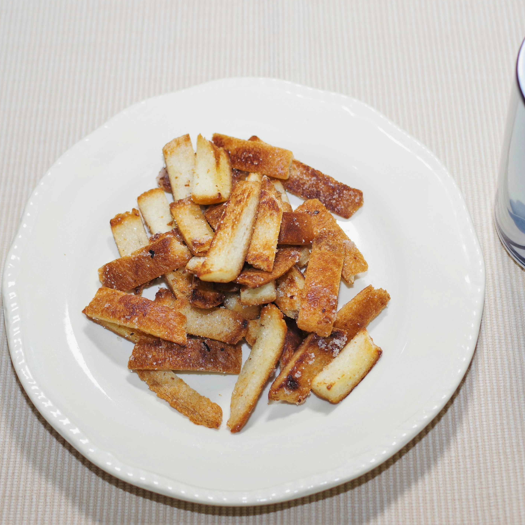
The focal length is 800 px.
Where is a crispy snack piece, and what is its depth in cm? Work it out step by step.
Position in the image: (257, 367)
Opposite edges: (232, 431), (279, 309)
Span in pixels = √((279 − 232)² + (431 − 309)²) = 131 px
Actual span ≈ 6.7 cm
Depth = focal length × actual span ÷ span in pixels = 800 × 6.7 ÷ 131 = 40.9 cm
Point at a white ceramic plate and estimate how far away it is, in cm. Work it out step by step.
Position in the image: (276, 433)
Opposite edges: (10, 337), (482, 263)
Span in pixels = √((482 − 10)² + (337 − 263)²) = 478 px
Actual span ≈ 26.0 cm
Depth = focal length × actual span ÷ span in pixels = 800 × 26.0 ÷ 478 = 43.5 cm
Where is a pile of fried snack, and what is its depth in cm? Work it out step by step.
Position in the image: (240, 278)
Opposite edges: (163, 146), (332, 402)
Span in pixels = √((332 − 163)² + (402 − 146)²) = 307 px
Actual span ≈ 16.1 cm
Depth = focal length × actual span ÷ span in pixels = 800 × 16.1 ÷ 307 = 42.0 cm
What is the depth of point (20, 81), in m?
0.55
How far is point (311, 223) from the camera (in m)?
0.43
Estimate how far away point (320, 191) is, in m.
0.46
